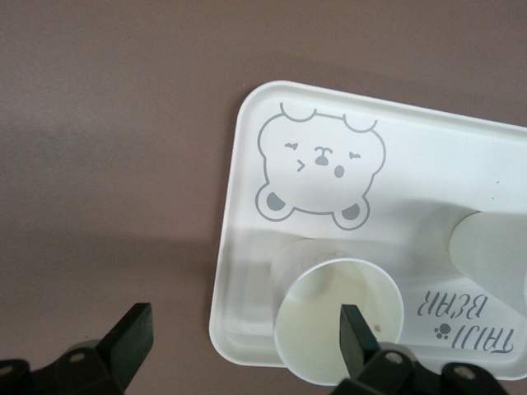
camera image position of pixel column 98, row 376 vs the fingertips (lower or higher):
lower
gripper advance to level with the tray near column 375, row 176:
10.0 centimeters
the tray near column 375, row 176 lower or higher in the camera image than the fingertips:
higher
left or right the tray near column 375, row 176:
right
